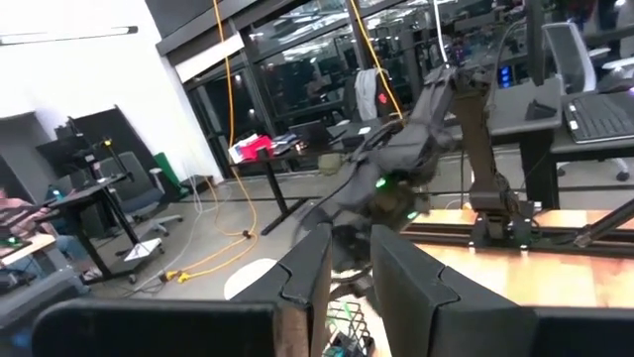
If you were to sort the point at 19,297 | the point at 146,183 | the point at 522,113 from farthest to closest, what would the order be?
the point at 146,183
the point at 19,297
the point at 522,113

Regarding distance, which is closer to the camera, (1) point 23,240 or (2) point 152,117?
(1) point 23,240

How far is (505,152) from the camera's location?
3.204 meters

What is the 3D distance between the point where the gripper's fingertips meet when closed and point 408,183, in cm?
33.2

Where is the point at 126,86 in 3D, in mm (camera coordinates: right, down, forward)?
(-2872, -1406, 4713)

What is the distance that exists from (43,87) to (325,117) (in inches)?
151.22

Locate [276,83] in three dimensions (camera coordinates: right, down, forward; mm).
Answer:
(-570, -1294, 4242)

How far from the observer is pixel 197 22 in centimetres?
424.6

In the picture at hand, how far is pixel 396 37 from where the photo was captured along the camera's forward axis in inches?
132.34

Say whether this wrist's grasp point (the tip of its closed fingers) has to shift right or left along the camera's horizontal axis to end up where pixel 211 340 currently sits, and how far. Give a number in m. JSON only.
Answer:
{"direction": "left", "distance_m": 0.022}

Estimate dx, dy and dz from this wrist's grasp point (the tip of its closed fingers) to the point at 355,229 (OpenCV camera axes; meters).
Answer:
(0.035, 0.042, 0.302)

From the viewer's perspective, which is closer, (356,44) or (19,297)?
(19,297)

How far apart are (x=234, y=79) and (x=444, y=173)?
3089 mm

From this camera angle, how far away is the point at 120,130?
473.8 centimetres

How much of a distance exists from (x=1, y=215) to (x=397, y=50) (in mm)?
3916

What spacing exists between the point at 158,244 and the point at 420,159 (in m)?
3.606

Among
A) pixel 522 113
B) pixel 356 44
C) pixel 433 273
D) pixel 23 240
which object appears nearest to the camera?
pixel 433 273

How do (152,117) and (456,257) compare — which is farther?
(152,117)

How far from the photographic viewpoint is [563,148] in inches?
37.48

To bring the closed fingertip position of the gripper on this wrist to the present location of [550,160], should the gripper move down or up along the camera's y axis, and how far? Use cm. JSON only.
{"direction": "up", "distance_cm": 8.6}

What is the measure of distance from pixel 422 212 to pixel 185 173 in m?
5.303

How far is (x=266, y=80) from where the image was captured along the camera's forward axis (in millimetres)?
4302

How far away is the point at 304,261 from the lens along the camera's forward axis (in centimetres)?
7.6

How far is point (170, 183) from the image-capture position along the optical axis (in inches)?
198.21

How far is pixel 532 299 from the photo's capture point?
589 mm

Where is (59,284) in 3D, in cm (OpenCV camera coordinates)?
(-191.3, 75.3, 233.1)

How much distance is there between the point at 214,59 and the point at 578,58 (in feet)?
13.533
